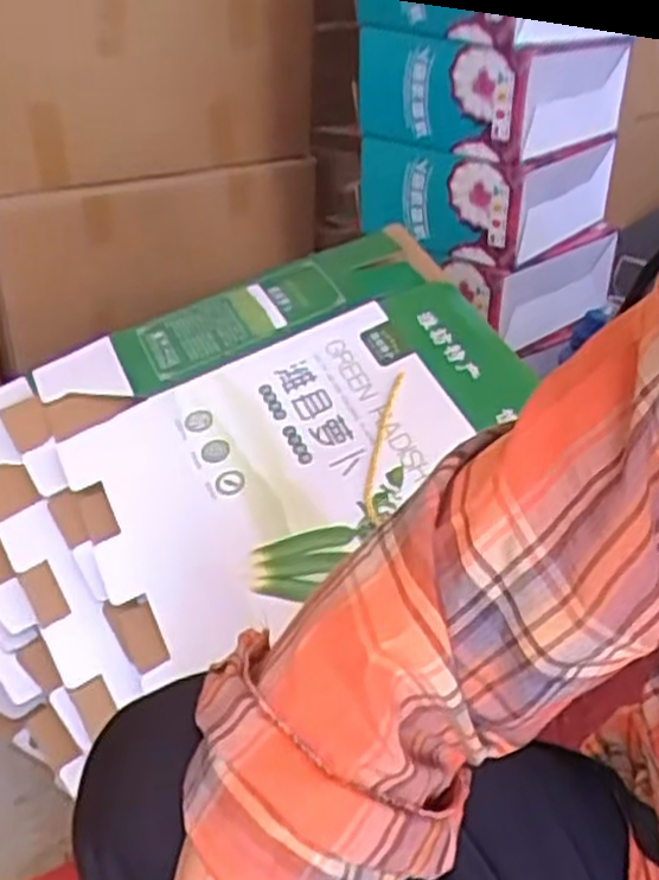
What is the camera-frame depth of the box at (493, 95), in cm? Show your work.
Edges: (357, 90), (621, 105)
True span across the view ~ 37.1 cm
Span in pixels = sqrt((621 - 357)**2 + (105 - 90)**2) = 264 px
Focal length ~ 890 px
Distance = focal length * true span / span in pixels = 890 * 37.1 / 264 = 125.1 cm
